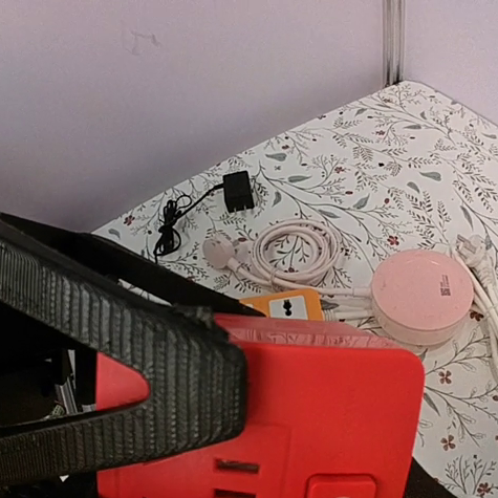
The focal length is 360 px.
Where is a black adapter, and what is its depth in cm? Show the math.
Position in the image: (238, 194)
Edge pixels: (223, 194), (251, 188)
Span in pixels = √((251 − 223)² + (194 − 188)²) = 29 px
True span ≈ 3.6 cm
Depth = focal length × true span ÷ span in pixels = 360 × 3.6 ÷ 29 = 44.7 cm
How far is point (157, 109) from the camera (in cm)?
48.8
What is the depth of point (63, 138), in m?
0.446
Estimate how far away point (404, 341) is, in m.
0.295
